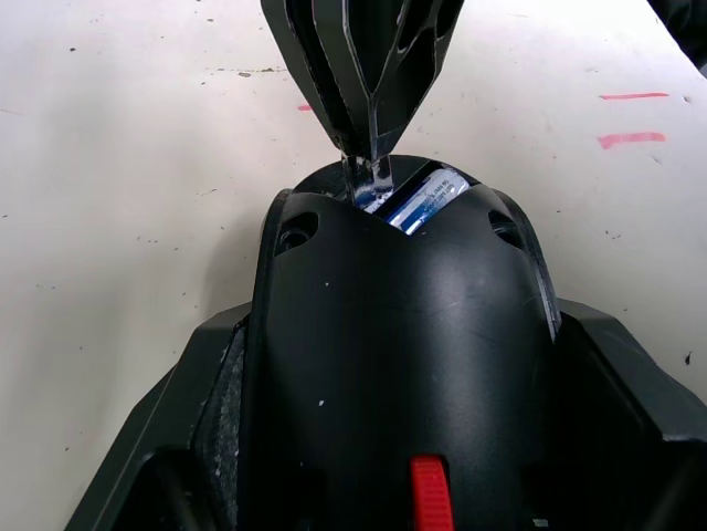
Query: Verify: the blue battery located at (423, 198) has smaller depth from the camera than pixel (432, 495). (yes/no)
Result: No.
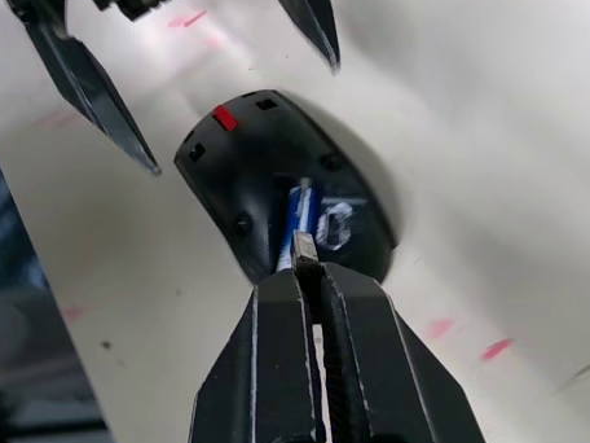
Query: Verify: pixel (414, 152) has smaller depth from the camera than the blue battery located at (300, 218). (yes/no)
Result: No.
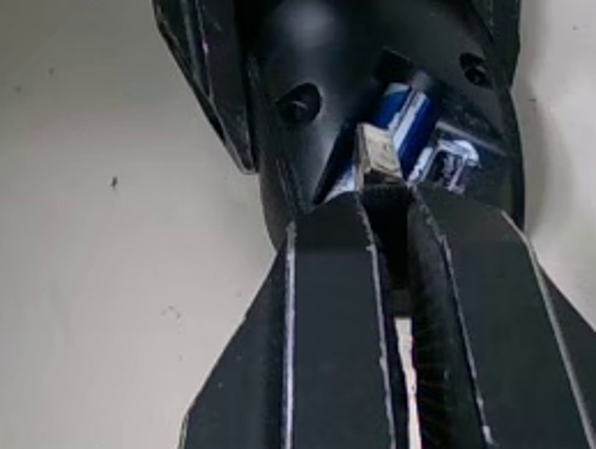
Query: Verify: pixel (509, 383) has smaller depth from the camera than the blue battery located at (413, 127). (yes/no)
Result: Yes.
